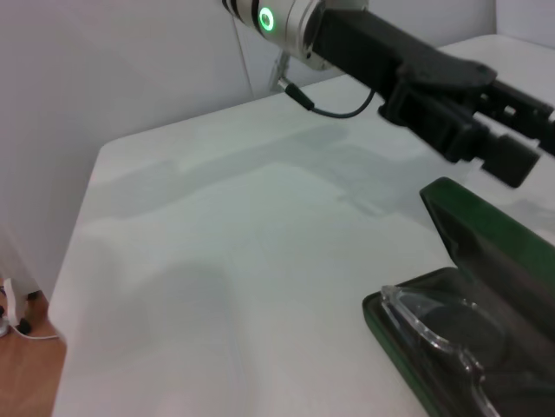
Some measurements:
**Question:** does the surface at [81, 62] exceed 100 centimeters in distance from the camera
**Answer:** No.

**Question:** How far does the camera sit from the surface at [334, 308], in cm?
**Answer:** 33.6

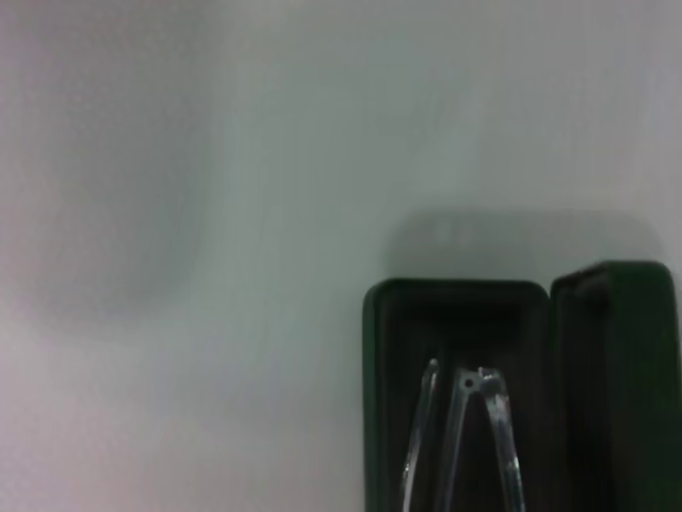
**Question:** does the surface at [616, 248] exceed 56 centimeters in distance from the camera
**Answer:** No.

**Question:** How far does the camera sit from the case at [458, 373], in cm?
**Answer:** 21.8

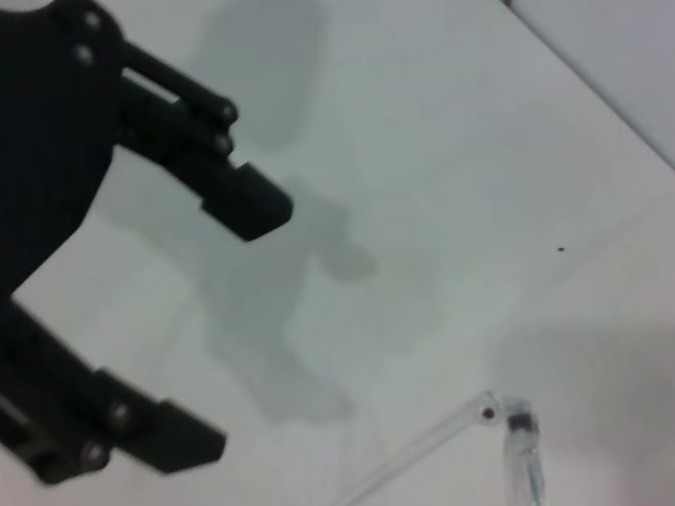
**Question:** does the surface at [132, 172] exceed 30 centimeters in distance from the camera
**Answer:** Yes.

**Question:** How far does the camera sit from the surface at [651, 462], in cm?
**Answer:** 36.3

